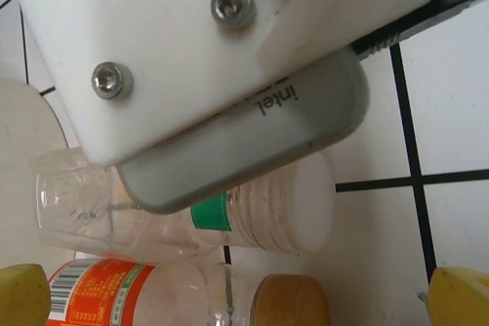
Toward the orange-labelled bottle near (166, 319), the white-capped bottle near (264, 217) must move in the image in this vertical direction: down.
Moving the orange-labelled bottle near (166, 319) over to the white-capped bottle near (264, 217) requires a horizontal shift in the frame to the right.
